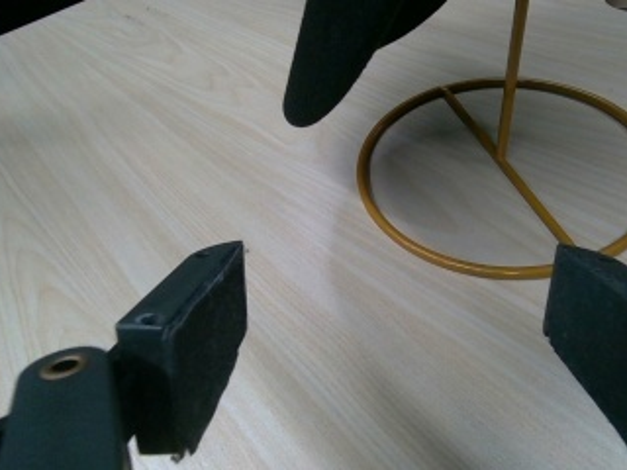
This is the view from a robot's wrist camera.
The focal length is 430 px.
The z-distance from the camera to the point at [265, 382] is 18 centimeters.
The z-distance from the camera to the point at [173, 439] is 7 centimeters.
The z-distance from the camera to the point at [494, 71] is 29 centimeters.
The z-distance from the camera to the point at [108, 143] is 33 centimeters.
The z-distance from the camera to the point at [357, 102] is 30 centimeters.
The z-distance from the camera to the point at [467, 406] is 15 centimeters.
